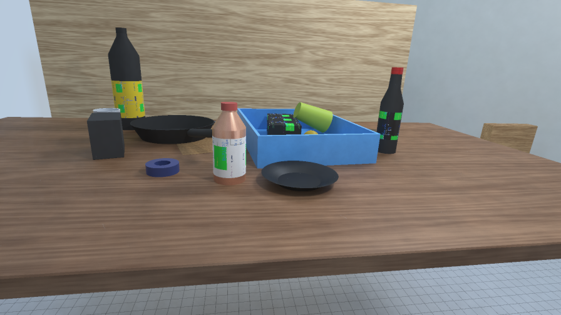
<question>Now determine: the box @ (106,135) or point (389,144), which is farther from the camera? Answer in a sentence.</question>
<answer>Point (389,144) is further away.</answer>
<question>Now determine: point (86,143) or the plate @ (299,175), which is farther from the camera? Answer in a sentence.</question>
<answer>Point (86,143) is further away.</answer>
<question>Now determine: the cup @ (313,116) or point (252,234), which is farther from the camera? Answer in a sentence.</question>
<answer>The cup @ (313,116) is further away.</answer>
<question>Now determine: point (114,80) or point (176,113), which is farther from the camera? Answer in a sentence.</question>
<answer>Point (176,113) is further away.</answer>
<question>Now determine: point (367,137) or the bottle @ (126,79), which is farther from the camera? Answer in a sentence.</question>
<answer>The bottle @ (126,79) is further away.</answer>
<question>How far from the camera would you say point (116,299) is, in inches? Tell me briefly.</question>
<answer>About 55.7 in from the camera.</answer>
